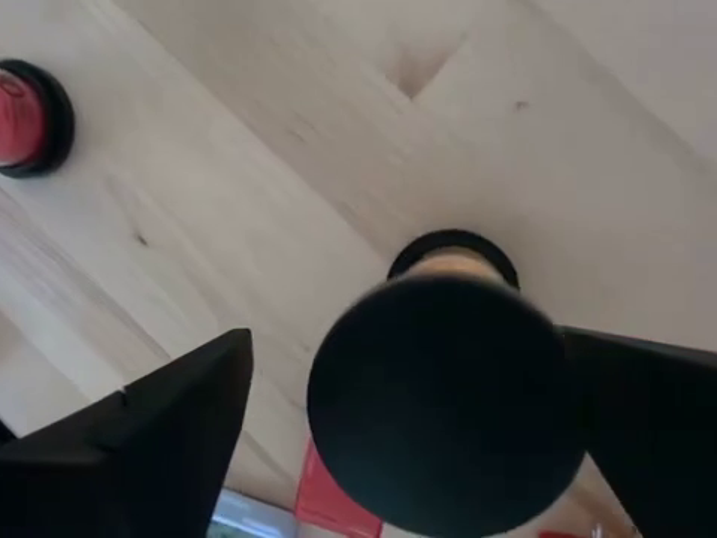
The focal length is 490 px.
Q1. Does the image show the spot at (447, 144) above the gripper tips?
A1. Yes.

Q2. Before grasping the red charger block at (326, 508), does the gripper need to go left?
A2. Yes.

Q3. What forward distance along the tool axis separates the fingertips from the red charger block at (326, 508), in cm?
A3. Around 4.2 centimeters forward.

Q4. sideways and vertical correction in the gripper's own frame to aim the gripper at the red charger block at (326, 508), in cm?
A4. It's 2.3 centimeters left and 9.4 centimeters down.

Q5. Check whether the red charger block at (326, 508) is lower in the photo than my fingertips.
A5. Yes.

